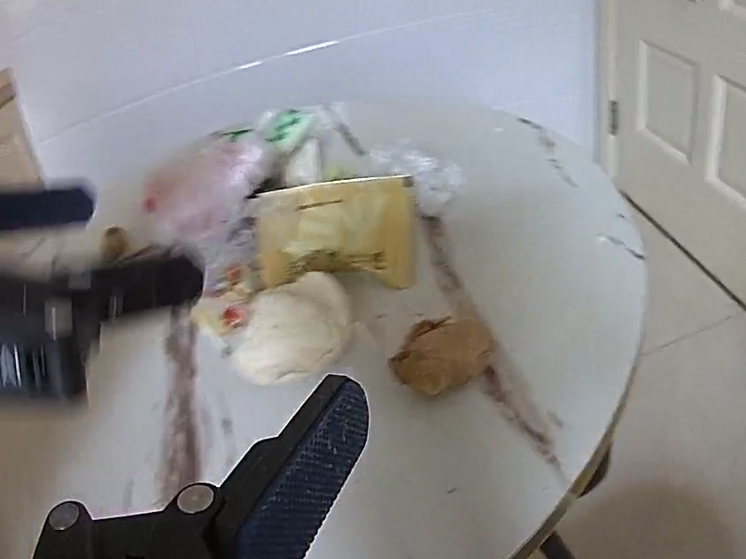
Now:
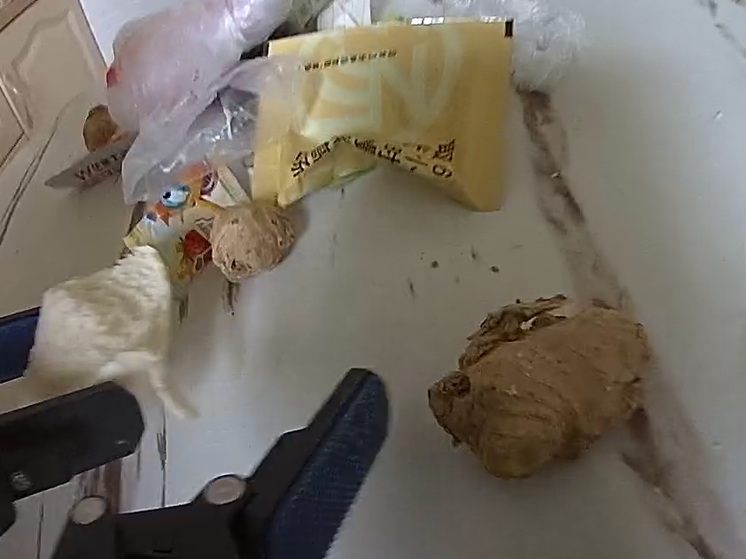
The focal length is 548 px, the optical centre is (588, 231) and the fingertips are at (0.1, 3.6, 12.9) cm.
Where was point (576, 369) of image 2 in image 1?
[459, 345]
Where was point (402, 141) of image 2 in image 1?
[353, 252]
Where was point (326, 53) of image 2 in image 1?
[300, 201]
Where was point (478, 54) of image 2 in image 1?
[394, 199]
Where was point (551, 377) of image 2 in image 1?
[444, 350]
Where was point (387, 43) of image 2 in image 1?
[337, 194]
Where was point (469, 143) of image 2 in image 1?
[392, 251]
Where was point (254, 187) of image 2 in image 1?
[266, 280]
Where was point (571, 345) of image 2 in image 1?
[455, 334]
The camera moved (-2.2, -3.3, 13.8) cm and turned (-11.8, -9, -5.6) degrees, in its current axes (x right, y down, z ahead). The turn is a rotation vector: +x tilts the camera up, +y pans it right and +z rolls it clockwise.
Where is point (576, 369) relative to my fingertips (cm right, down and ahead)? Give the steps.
Same point in image 1: (459, 345)
Lens distortion: small
With the camera's turn undone = (459, 345) rotated by (11.8, 9, 5.6) degrees = (544, 221)
Disparity in y = 221 - 369 = -148 px
Pixels from centre = 221 - 231 = -10 px
Depth = (focal length * move down - pixels from centre * move ahead) / disparity = (548 * (-3.3) - (-10) * 13.8) / (-148) = (-1808.4 - (-138)) / (-148) = -1670.4 / (-148) = 11.3 cm
Right of the camera = (x - centre x) * depth / focal length = (576 - 588) * 11.3 / 548 = -0.2 cm
Down from the camera = (y - centre y) * depth / focal length = (369 - 231) * 11.3 / 548 = 2.8 cm
Offset = (right, down, depth) - fingertips = (-0.2, 2.8, 11.3) - (0.1, 3.6, 12.9) = (-0.3, -0.8, -1.6) cm
Would closing now pinch that exact spot? maybe
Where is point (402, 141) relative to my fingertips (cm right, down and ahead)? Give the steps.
Same point in image 1: (353, 252)
Lens distortion: too large to triangulate
Depth ~ 17.5 cm
Right of the camera ~ -6.3 cm
Down from the camera ~ -3.0 cm
Offset = (right, down, depth) - fingertips = (-6.3, -3.0, 17.5) - (0.1, 3.6, 12.9) = (-6.4, -6.6, 4.6) cm
Would closing now pinch that exact spot? no
